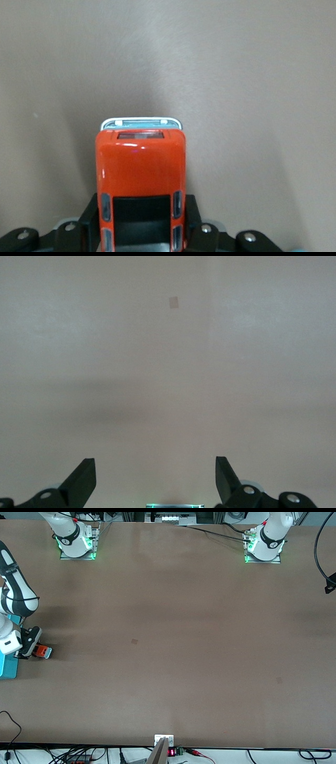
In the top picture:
Q: distance between pixel (79, 37) and pixel (32, 220)? Give it in millimeters.
=> Best guess: 156 millimetres.
Relative to pixel (127, 160), how far back does pixel (79, 37) sit? Give it in millimeters.
=> My estimate is 72 millimetres.
How far away from the viewer does pixel (35, 210) sit? Give it in millimeters.
=> The camera is 198 millimetres from pixel (35, 210).
What distance separates the bus at (140, 188) from the camera? Give it in millimeters.
=> Around 118 millimetres.
What's the as-the-crow-flies distance from pixel (16, 111) to pixel (127, 160)? Give it in millimeters.
=> The distance is about 128 millimetres.
Tell me the distance between the camera and pixel (303, 181). Give it in millimeters.
=> Estimated at 222 millimetres.
